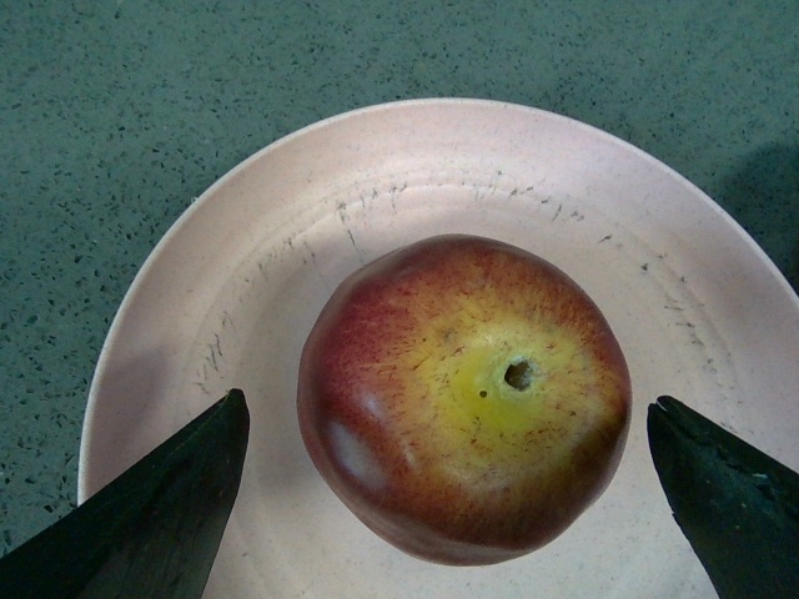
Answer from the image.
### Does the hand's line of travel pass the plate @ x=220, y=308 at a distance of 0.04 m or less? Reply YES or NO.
NO

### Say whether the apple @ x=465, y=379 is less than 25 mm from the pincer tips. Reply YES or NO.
YES

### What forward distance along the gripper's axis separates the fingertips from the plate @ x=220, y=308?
approx. 61 mm

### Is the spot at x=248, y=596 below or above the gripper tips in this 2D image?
below

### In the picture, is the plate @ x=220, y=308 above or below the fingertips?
above

